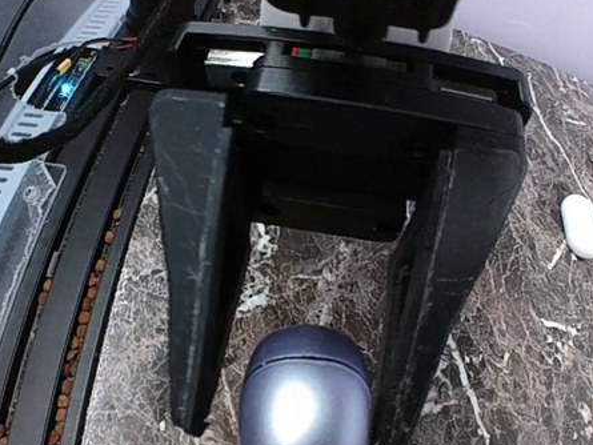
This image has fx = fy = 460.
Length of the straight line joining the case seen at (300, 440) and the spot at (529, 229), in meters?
0.350 metres
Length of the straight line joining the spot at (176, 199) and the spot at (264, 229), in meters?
0.201 metres
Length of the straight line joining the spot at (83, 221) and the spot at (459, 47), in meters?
0.479 metres
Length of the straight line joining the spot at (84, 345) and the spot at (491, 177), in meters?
0.222 metres
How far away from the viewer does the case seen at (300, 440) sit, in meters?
0.075 metres
